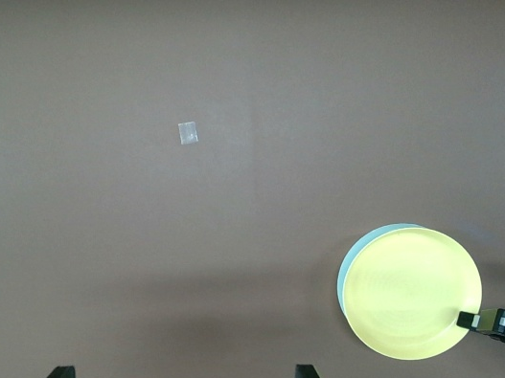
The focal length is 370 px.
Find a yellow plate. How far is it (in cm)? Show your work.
Location: (411, 281)
Edge pixels: (381, 353), (441, 233)
Apparent span = √((441 − 381)² + (353 − 233)²) = 134 px
Real span ≈ 18.6 cm
Distance from the camera = focal length × real span / apparent span = 370 × 18.6 / 134 = 51.4 cm
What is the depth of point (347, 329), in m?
0.551
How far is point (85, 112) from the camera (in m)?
0.530
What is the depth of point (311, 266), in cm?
54.2
